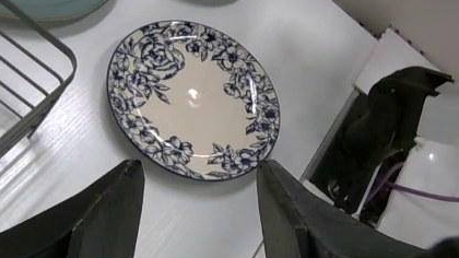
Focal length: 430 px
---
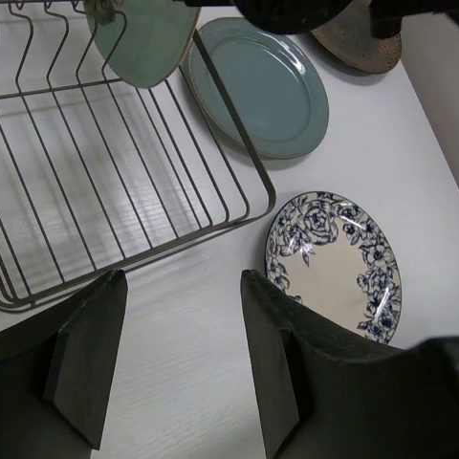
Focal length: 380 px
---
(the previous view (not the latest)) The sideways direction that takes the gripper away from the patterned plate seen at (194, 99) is right.
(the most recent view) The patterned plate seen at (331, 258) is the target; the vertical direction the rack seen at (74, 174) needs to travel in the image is down.
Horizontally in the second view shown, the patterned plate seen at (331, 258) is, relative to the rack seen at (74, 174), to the right.
